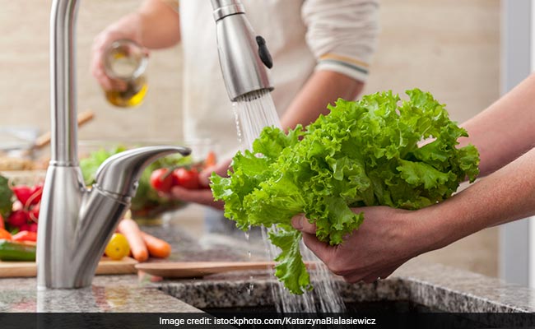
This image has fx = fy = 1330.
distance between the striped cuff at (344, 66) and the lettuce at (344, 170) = 1.05 meters
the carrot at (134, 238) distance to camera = 2.15 meters
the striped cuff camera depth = 2.57 meters
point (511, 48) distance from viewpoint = 3.61 meters
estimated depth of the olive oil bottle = 2.77 meters
